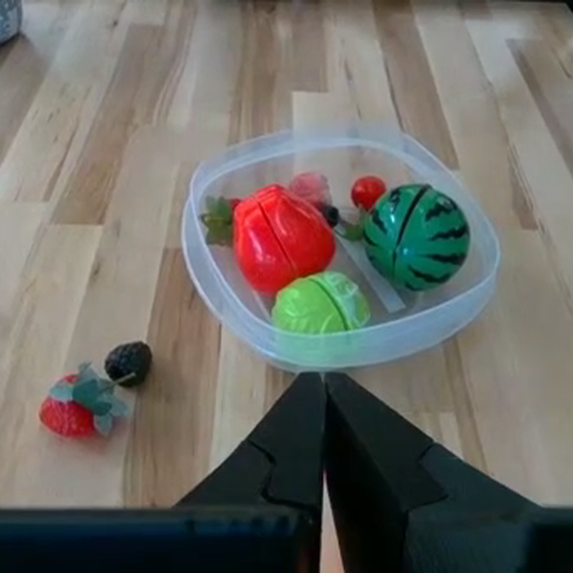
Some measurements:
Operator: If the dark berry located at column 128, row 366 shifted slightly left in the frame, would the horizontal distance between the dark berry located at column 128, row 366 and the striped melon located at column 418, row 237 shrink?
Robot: No.
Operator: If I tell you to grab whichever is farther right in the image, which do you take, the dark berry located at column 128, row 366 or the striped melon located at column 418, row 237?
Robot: The striped melon.
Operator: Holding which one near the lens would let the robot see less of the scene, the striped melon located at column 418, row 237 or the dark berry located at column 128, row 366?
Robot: The striped melon.
